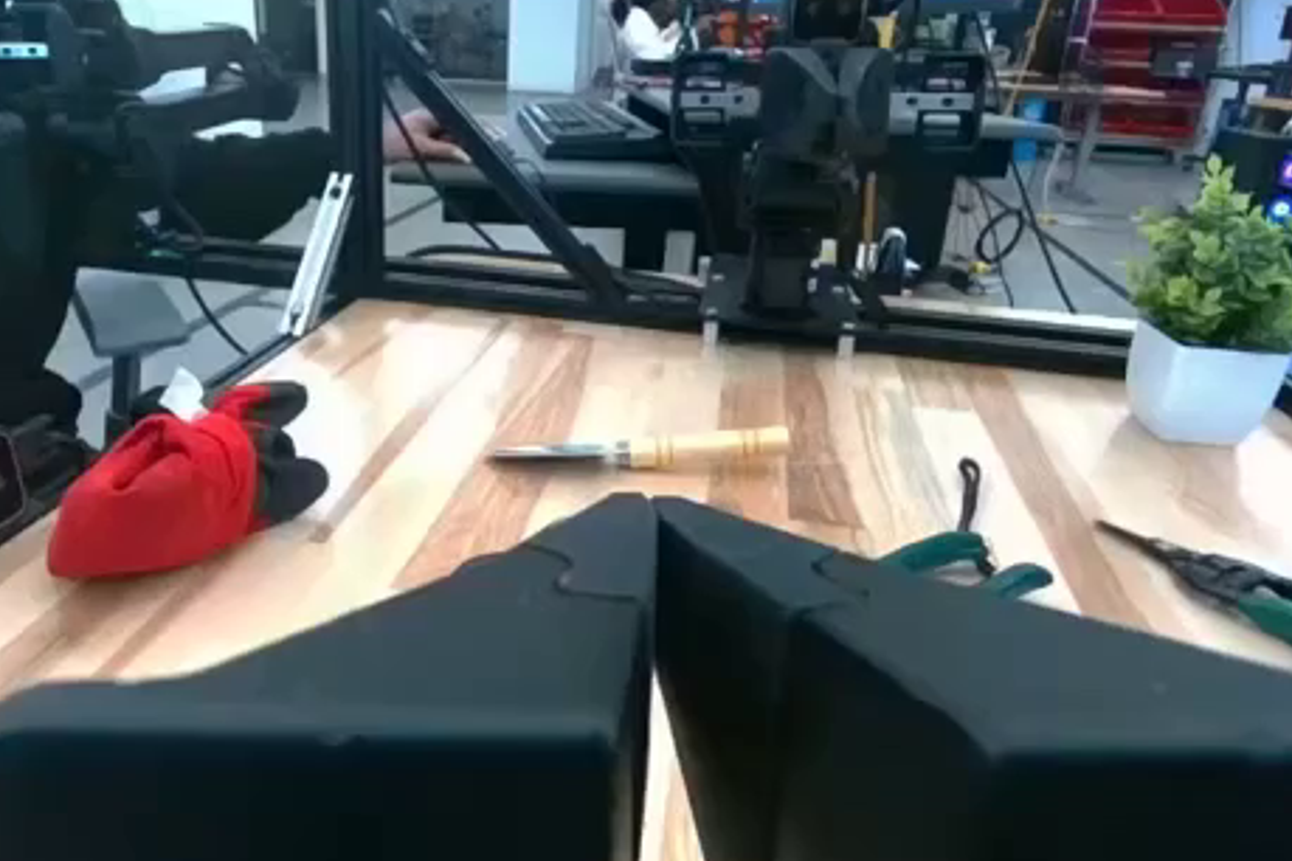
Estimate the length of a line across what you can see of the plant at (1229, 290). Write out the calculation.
Real size ≈ 8.0 cm
Endpoints: (1198, 344), (1269, 222)
Apparent size = √((1269 - 1198)² + (344 - 222)²) = 141 px
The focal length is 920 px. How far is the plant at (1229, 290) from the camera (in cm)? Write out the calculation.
Depth = focal length × real size / apparent size = 920 × 8.0 / 141 = 52.2 cm
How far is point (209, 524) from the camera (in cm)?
40.3
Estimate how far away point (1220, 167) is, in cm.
55.4
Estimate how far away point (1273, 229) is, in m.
0.544
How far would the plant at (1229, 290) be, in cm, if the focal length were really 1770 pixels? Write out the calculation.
Depth = focal length × real size / apparent size = 1770 × 8.0 / 141 = 100.4 cm
